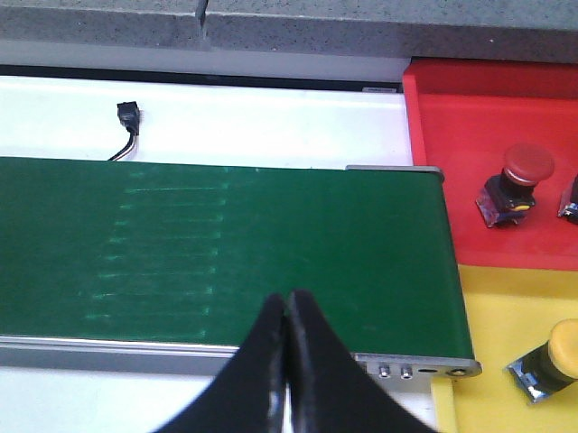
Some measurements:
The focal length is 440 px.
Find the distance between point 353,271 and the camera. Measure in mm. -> 310 mm
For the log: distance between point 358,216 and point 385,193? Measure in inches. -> 1.2 in
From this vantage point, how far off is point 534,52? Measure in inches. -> 17.5 in
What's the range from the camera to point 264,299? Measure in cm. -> 29.9 cm
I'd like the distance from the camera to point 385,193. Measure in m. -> 0.346 m
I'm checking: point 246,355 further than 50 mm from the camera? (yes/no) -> yes
